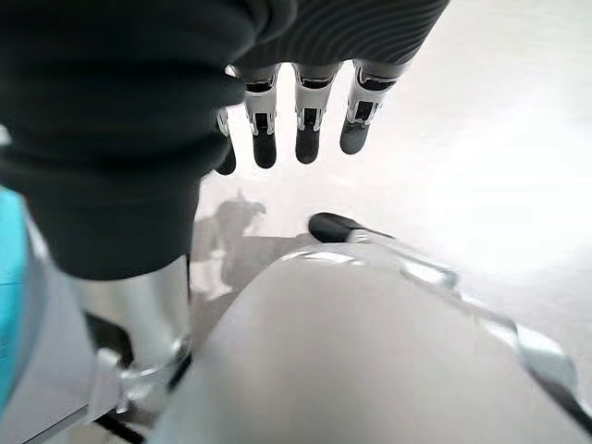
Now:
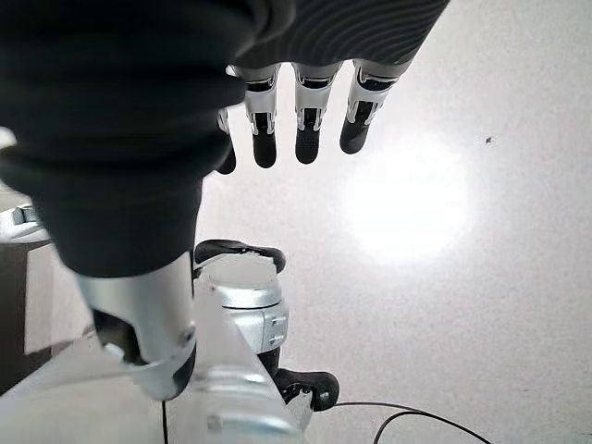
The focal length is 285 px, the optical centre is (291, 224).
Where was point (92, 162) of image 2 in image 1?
on the gripper
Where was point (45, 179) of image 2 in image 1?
on the gripper
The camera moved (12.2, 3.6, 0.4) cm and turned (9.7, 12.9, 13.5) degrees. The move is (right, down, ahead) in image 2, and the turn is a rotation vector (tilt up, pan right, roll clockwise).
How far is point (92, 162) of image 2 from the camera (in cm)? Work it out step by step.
In image 1: it moves with the camera, so can't triangulate
Estimated depth: about 4.7 cm
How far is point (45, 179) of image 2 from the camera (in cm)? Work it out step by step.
In image 1: it moves with the camera, so can't triangulate
Estimated depth: about 4.6 cm
